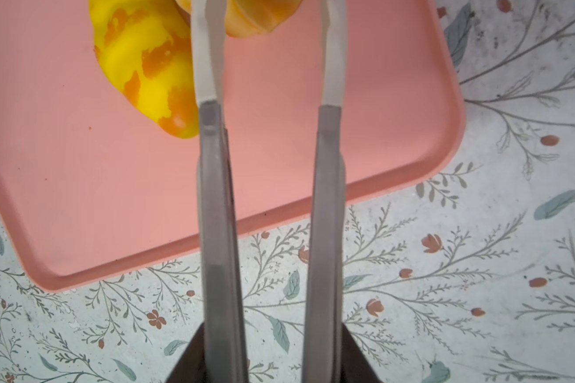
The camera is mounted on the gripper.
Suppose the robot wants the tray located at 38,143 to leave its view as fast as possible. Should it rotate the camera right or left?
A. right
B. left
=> A
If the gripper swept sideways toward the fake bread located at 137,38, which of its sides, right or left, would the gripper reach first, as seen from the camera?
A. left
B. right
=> B
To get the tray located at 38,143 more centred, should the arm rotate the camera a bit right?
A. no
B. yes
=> A
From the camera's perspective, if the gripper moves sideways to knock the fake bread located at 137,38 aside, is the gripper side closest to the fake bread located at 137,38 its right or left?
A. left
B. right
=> A
